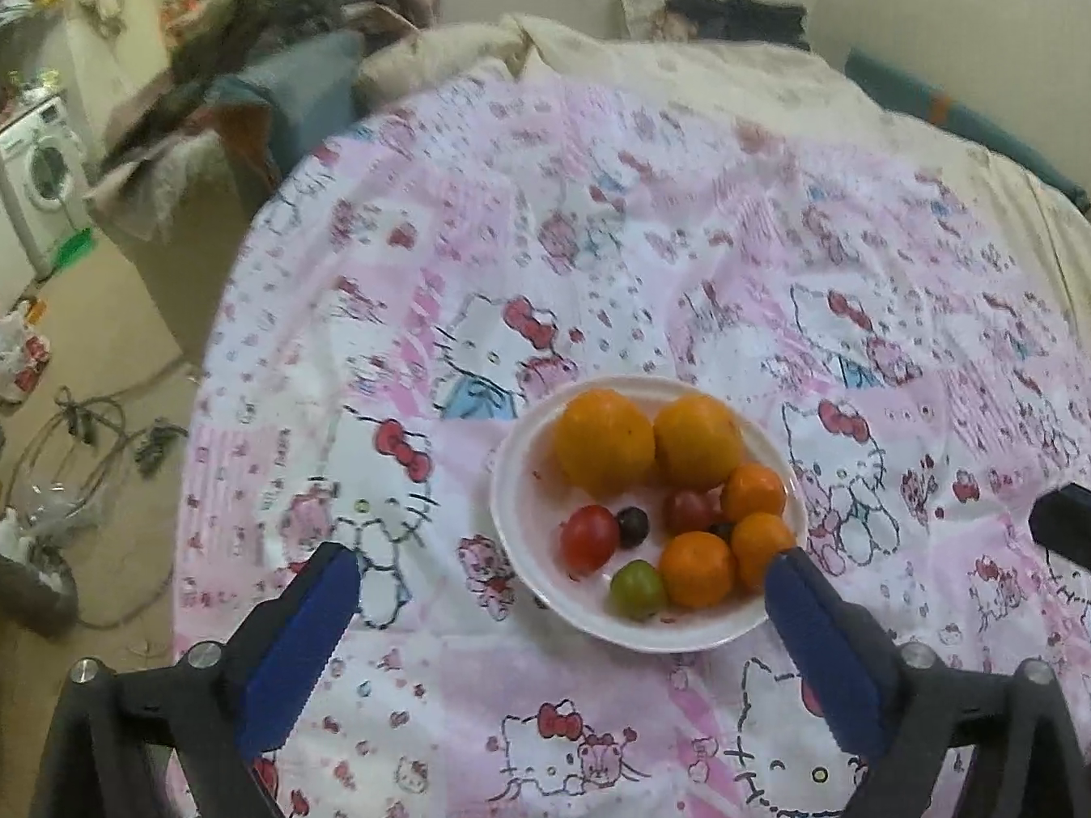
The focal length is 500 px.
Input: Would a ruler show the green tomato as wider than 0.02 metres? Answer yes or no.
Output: yes
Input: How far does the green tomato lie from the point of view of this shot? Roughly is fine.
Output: From where the picture was taken, the green tomato is about 0.25 metres away.
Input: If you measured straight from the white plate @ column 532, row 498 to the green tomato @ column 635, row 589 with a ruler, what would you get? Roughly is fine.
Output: The real-world distance between the white plate @ column 532, row 498 and the green tomato @ column 635, row 589 is approximately 0.09 metres.
